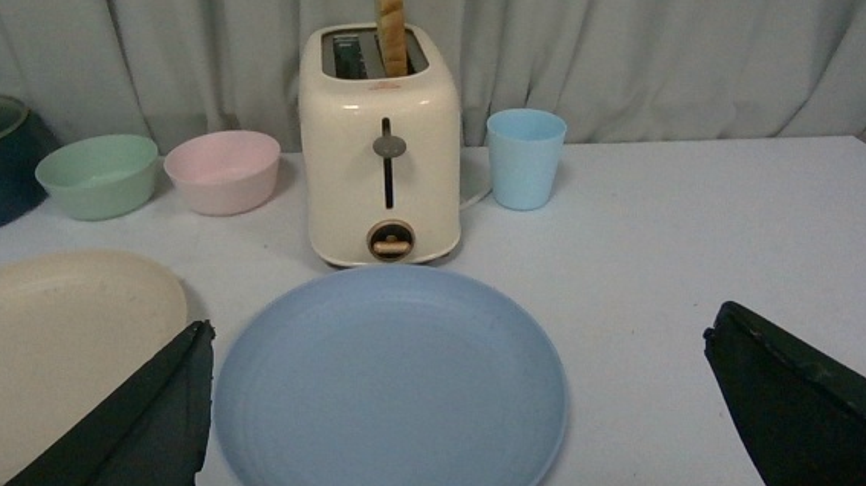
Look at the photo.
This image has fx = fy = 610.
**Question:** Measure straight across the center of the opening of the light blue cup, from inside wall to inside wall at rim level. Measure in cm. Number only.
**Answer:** 7.5

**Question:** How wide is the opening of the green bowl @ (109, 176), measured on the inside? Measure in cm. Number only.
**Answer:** 10.6

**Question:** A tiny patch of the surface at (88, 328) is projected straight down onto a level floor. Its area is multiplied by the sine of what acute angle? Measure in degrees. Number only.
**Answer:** 89

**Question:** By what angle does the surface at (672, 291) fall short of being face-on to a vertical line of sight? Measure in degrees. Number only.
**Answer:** 0

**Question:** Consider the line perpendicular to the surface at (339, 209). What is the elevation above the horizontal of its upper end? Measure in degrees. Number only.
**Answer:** 1

